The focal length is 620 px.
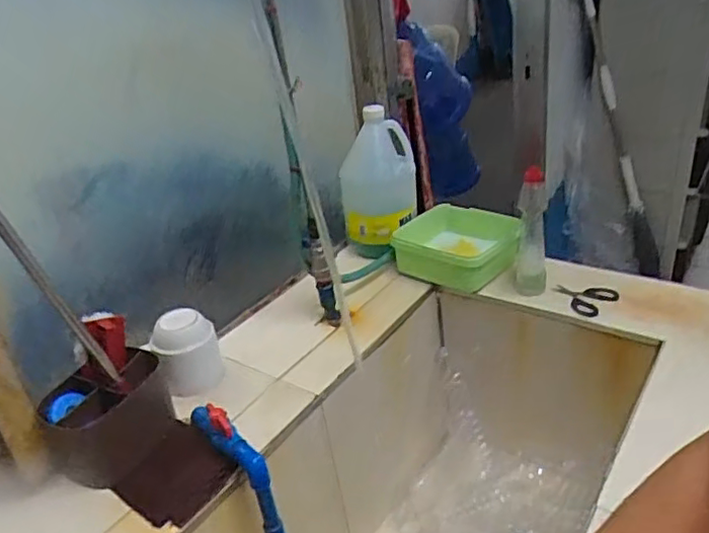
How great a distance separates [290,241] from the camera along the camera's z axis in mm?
1136

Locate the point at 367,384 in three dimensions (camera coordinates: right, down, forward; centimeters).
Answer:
(2.6, 24.3, 127.8)

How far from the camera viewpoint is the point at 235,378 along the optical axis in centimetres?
99.2

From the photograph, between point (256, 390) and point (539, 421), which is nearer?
point (256, 390)

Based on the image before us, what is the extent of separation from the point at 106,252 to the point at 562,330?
76.3cm

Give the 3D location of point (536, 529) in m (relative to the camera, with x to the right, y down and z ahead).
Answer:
(0.310, 0.448, 1.057)

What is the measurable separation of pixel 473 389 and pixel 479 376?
3.0 centimetres

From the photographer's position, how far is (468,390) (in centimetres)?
120.2

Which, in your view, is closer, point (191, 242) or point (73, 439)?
point (73, 439)

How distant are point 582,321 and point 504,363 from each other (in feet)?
0.571

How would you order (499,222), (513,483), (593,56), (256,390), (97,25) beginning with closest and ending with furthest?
1. (97,25)
2. (256,390)
3. (513,483)
4. (499,222)
5. (593,56)

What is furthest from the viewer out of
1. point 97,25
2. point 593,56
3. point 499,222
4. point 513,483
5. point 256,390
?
point 593,56

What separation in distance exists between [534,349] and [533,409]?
131 mm

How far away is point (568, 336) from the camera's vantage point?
1076mm

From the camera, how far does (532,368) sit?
113.4cm

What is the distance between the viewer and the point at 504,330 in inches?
44.98

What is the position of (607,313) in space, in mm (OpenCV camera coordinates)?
(435, 81, 1067)

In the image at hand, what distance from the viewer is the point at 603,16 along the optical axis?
2.454 metres

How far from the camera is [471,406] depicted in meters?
1.205

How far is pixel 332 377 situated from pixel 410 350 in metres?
0.329

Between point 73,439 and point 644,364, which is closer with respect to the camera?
point 73,439

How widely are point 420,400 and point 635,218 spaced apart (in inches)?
71.31

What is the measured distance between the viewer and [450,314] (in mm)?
1162
